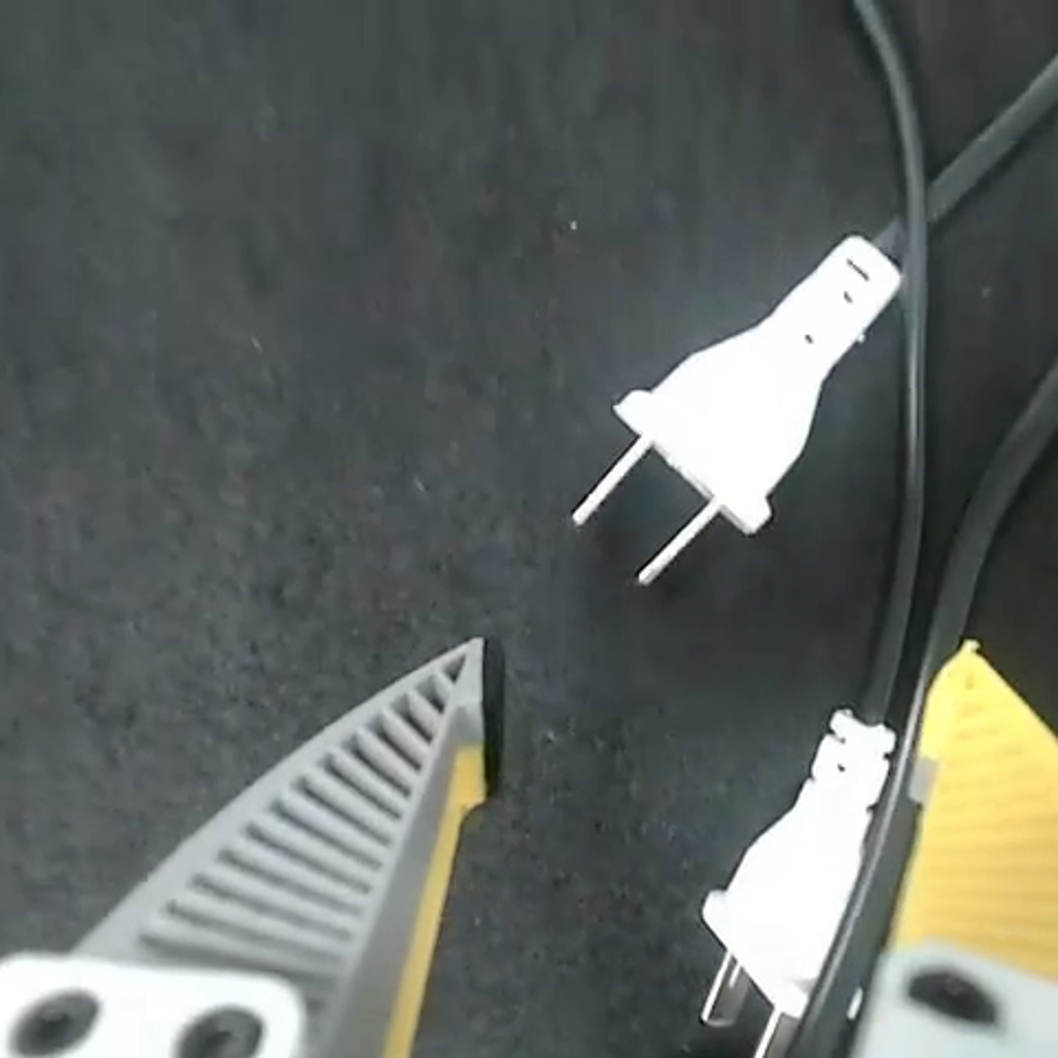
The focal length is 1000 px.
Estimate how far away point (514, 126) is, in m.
0.133
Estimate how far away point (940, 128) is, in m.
0.130
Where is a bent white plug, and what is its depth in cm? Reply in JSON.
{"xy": [774, 920], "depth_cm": 13.7}
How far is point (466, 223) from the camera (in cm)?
13.6
